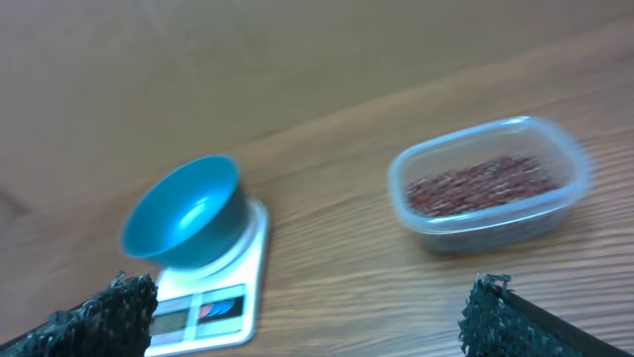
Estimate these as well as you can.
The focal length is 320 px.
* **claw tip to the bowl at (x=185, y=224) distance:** 425 mm.
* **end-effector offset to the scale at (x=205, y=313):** 126 mm to the left; 225 mm down; 197 mm forward.
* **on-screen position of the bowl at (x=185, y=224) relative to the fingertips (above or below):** Above.
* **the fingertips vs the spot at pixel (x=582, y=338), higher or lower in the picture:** Higher.
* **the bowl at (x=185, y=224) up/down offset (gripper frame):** 189 mm down.
